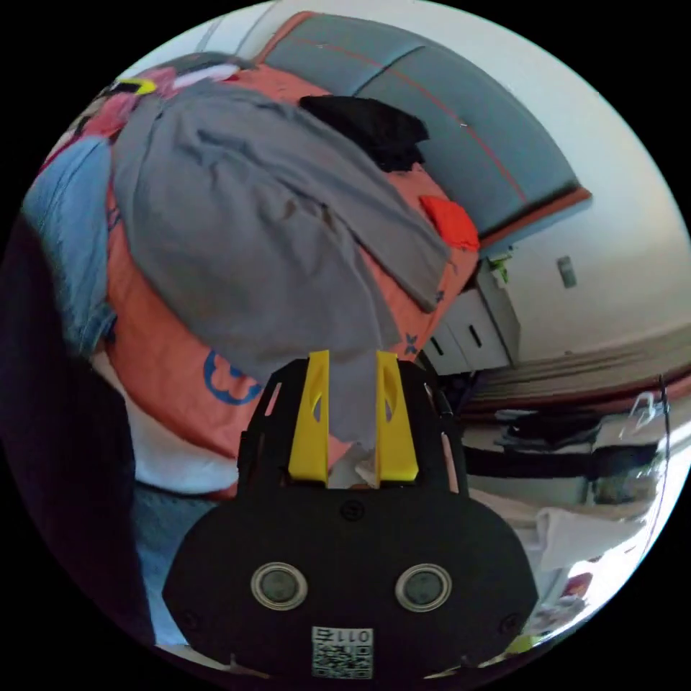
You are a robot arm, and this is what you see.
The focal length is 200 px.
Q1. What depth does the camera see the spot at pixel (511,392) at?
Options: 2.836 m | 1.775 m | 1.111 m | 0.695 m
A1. 1.111 m

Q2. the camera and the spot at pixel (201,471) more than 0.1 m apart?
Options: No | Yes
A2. Yes

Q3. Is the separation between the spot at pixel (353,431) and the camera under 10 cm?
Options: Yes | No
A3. No

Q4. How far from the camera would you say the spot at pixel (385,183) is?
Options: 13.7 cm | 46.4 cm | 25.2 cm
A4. 46.4 cm

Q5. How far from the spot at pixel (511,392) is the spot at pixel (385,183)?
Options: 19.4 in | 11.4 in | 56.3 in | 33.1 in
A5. 56.3 in

